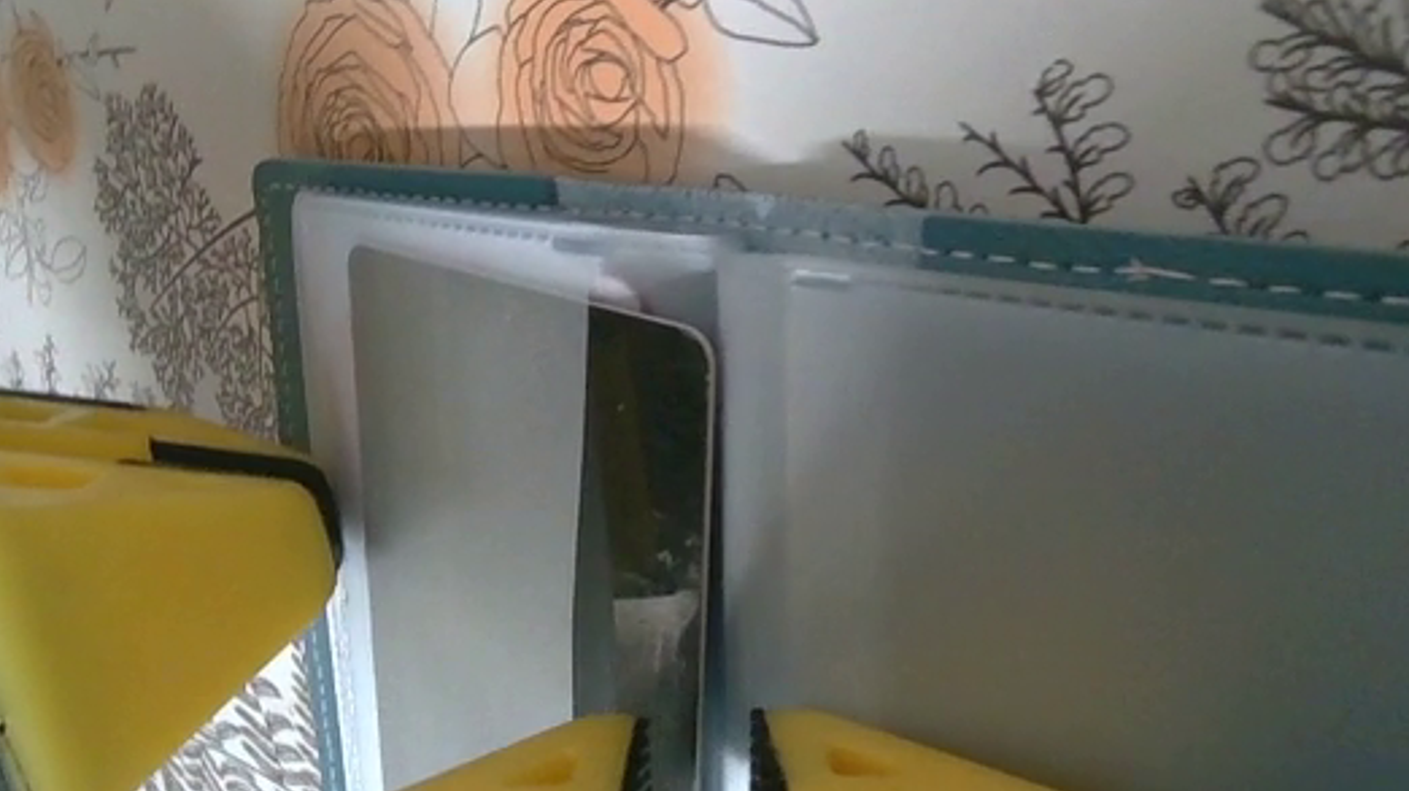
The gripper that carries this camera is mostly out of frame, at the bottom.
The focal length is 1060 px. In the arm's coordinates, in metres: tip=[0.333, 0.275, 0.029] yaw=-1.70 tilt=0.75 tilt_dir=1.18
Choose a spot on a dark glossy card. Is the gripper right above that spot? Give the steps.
Dark glossy card: at (649, 525)
Going straight down, the gripper lands at: (741, 731)
Error right in the image ~ -0.010 m
Error up in the image ~ 0.018 m
Image right, in the arm's axes = (cos(yaw), sin(yaw)) = (cos(-1.70), sin(-1.70)) = (-0.129, -0.992)
Image up, in the arm's axes = (-sin(yaw), cos(yaw)) = (0.992, -0.129)
Move = error right * image right + error up * image up = -0.010 * (-0.129, -0.992) + 0.018 * (0.992, -0.129) = (0.019, 0.008) m
New position = tip + move = (0.333, 0.275) + (0.019, 0.008) = (0.352, 0.283) m
Distance to move = sqrt(0.019**2 + 0.008**2) = 0.021 m
Lined up (within 0.02 m)? 0.021 >= 0.02, so no
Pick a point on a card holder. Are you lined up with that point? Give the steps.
Card holder: at (1275, 271)
Going straight down, the gripper lands at: (741, 731)
Error right in the image ~ 0.038 m
Error up in the image ~ 0.046 m
Image right, in the arm's axes = (cos(yaw), sin(yaw)) = (cos(-1.70), sin(-1.70)) = (-0.129, -0.992)
Image up, in the arm's axes = (-sin(yaw), cos(yaw)) = (0.992, -0.129)
Move = error right * image right + error up * image up = 0.038 * (-0.129, -0.992) + 0.046 * (0.992, -0.129) = (0.041, -0.044) m
New position = tip + move = (0.333, 0.275) + (0.041, -0.044) = (0.374, 0.231) m
Distance to move = sqrt(0.041**2 + (-0.044)**2) = 0.060 m
Lined up (within 0.02 m)? 0.060 >= 0.02, so no
